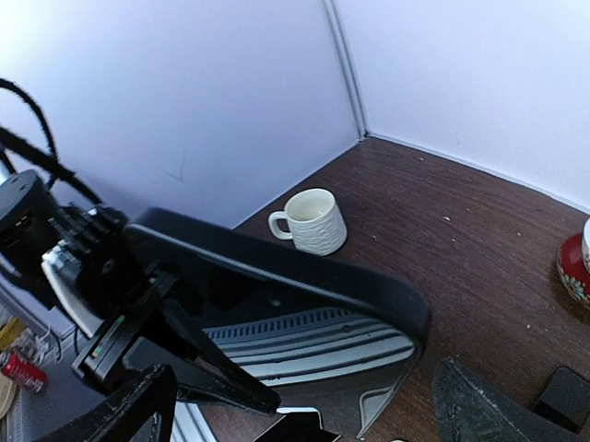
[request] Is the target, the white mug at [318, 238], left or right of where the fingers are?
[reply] Easy: right.
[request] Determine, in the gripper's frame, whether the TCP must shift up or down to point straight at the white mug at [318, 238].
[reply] The gripper should go down.
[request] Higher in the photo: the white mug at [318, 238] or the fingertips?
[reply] In the photo, the white mug at [318, 238] appears higher than the fingertips.
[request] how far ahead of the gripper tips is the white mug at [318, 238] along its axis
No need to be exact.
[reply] 41 centimetres ahead.
